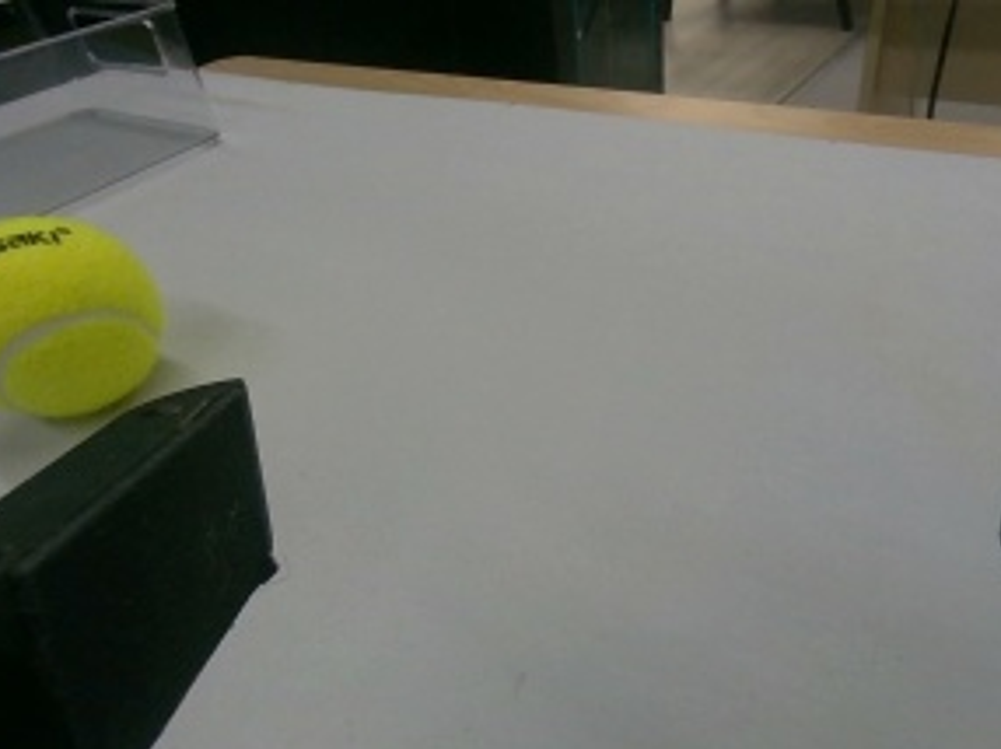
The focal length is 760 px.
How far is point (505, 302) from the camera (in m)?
0.301
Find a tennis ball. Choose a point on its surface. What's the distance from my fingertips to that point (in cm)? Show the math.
Where the fingertips would meet: at (639, 463), depth ≈ 11.2 cm
Tennis ball: at (43, 309), depth ≈ 22.7 cm
Forward = object depth - fingertip depth = 22.7 - 11.2 = 11.5 cm
Right of the fingertips ≈ -17.0 cm
Down from the fingertips ≈ -4.0 cm
Total distance = √(forward² + right² + down²) = √(11.5² + (-17.0)² + (-4.0)²) = 20.9 cm
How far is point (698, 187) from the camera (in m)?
0.366
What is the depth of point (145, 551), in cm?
6.7
